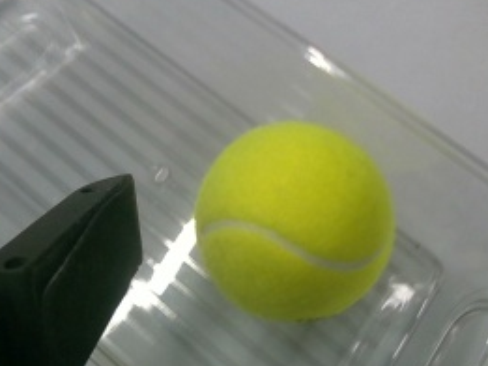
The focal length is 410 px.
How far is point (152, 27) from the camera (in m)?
0.203
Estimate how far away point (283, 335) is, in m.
0.165
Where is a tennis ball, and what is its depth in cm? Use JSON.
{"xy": [296, 215], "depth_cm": 11.1}
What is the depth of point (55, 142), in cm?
18.1
